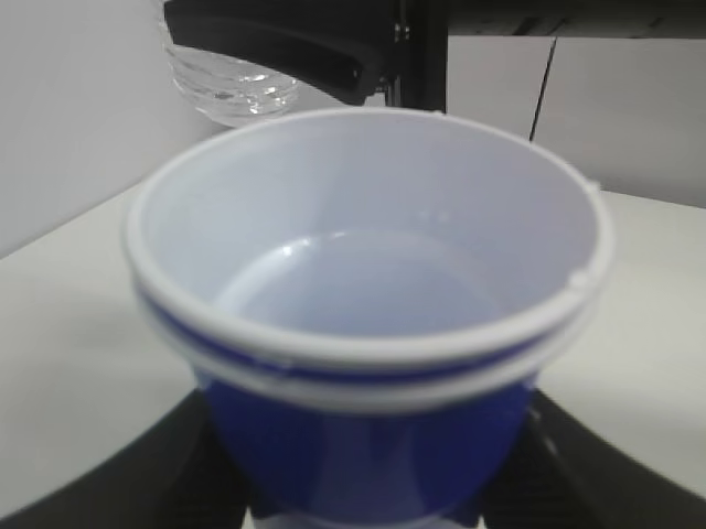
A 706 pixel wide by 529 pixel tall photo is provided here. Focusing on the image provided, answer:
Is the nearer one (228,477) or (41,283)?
(228,477)

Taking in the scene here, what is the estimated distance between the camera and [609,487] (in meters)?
0.069

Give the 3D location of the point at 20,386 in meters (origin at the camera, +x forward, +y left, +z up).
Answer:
(0.308, 0.187, -0.079)

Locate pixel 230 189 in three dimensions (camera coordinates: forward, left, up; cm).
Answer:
(10.3, 2.3, 1.1)

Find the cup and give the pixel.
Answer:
[370, 321]

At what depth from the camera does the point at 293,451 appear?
71 millimetres

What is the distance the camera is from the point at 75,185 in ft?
1.526

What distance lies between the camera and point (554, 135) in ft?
1.981

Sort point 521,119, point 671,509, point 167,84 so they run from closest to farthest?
point 671,509
point 167,84
point 521,119

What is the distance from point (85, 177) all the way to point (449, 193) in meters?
0.445

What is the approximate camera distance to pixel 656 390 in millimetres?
342

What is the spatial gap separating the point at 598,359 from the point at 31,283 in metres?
0.397

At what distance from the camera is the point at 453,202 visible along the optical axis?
11.1 cm

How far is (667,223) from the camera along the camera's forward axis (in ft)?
1.796

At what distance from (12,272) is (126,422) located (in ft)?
0.610

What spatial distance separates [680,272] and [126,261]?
0.457m

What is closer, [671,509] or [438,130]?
[671,509]

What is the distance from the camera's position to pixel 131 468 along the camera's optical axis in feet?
0.244
